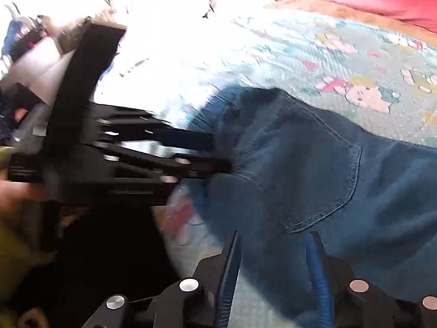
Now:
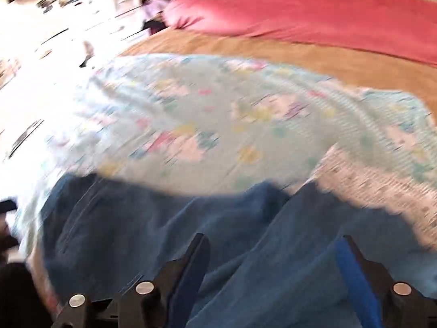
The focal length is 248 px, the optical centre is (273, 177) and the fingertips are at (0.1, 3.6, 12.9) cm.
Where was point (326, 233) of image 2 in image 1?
out of view
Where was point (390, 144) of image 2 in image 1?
out of view
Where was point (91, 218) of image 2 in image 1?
[281, 131]
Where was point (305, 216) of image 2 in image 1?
out of view
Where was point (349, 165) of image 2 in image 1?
out of view
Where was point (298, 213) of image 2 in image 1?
out of view
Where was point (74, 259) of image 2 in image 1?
[260, 167]
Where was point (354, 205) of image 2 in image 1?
out of view
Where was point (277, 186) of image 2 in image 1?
out of view
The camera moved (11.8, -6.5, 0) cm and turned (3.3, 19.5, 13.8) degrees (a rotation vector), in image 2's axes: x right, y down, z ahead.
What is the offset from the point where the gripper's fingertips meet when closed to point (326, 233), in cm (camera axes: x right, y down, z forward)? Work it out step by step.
In image 1: out of view, so can't triangulate
Depth: about 21.6 cm
Right of the camera: about 4.8 cm
Down from the camera: about 5.1 cm
Offset = (right, down, depth) - fingertips = (4.8, 5.1, 21.6) - (0.1, 3.6, 12.9) = (4.7, 1.5, 8.7) cm
Between the fingers? no
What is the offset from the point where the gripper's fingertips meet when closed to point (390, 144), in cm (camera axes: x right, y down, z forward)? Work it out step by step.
In image 1: out of view, so can't triangulate
Depth: about 32.2 cm
Right of the camera: about 16.6 cm
Down from the camera: about -4.7 cm
Offset = (right, down, depth) - fingertips = (16.6, -4.7, 32.2) - (0.1, 3.6, 12.9) = (16.5, -8.3, 19.3) cm
Between the fingers? no
